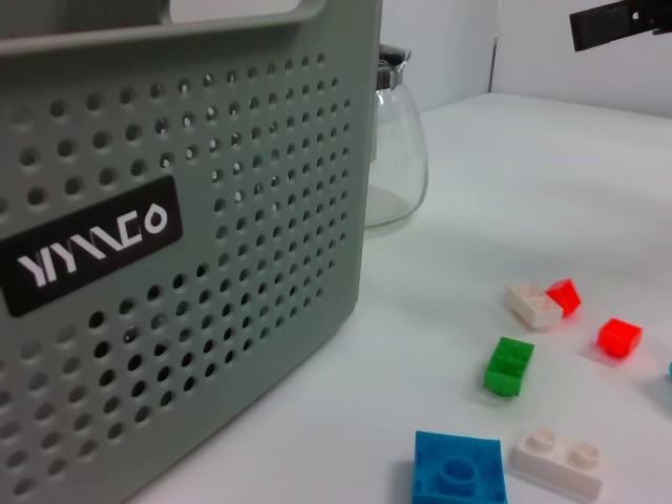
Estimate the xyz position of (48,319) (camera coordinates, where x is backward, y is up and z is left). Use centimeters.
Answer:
(-17.4, -1.7, 7.6)

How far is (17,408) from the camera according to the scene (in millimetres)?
174

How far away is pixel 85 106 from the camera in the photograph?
166 millimetres

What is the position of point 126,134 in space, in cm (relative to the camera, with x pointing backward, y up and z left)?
(-17.8, 3.4, 5.6)

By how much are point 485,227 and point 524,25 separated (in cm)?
52.0

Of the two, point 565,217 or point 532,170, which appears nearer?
point 565,217

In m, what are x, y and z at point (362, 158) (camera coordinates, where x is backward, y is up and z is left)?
(-0.294, 0.045, -0.015)

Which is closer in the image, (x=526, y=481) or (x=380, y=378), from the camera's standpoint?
(x=526, y=481)

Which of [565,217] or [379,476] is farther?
[565,217]

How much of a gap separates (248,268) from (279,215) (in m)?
0.03

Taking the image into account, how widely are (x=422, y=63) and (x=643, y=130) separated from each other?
0.862 feet

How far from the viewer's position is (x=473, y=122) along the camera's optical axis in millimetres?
763

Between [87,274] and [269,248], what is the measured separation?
0.266 feet

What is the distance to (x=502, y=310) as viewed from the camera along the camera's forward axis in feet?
1.18

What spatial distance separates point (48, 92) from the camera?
15.7cm

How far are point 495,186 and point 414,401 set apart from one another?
0.31 m

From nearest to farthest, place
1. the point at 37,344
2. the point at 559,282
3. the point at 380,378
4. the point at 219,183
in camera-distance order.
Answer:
1. the point at 37,344
2. the point at 219,183
3. the point at 380,378
4. the point at 559,282

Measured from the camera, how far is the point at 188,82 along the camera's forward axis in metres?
0.19

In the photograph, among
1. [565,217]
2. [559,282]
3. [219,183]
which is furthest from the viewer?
[565,217]

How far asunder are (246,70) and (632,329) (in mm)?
226

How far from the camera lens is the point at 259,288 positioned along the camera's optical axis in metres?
0.25

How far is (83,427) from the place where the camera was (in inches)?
7.61

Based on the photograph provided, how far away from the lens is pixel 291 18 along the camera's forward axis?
210 millimetres
